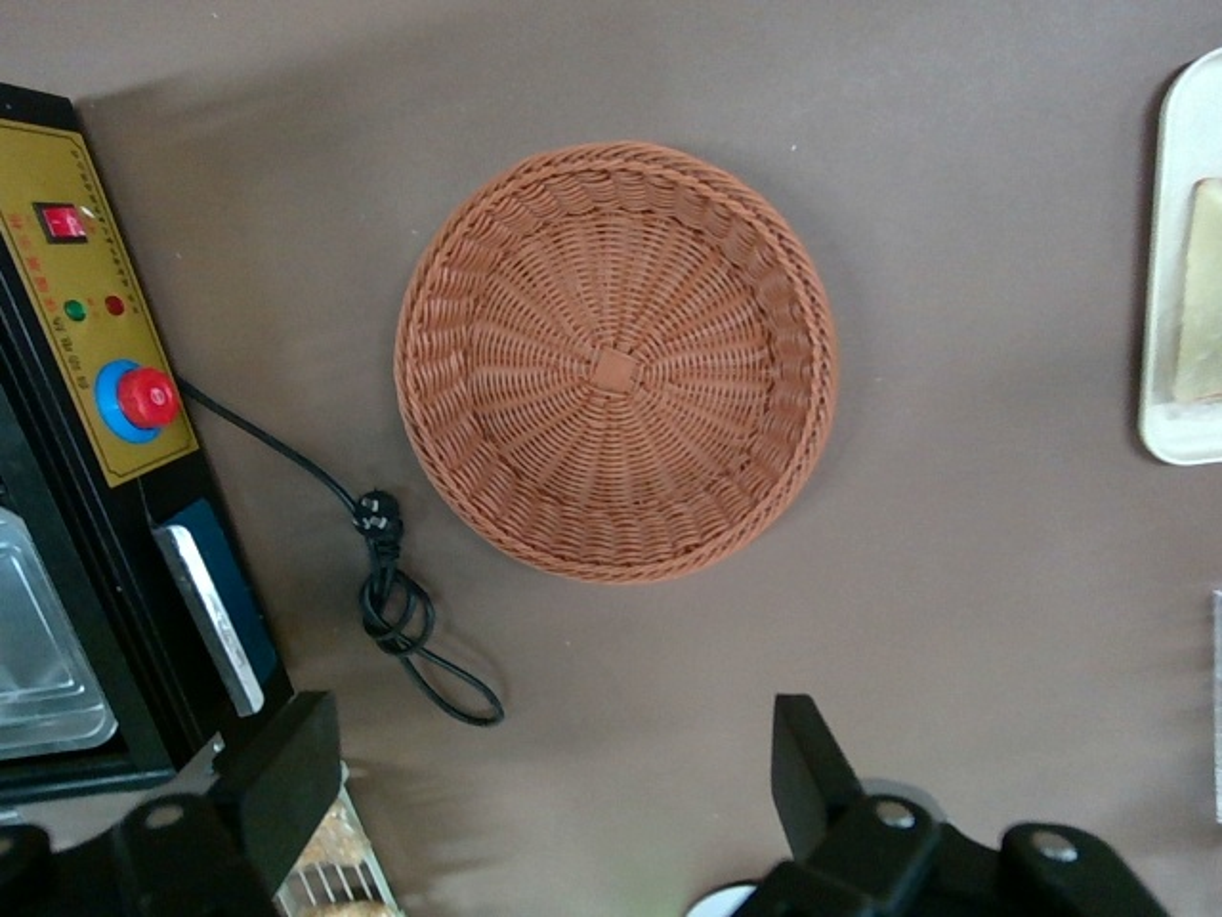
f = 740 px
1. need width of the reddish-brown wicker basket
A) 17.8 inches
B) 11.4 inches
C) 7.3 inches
B
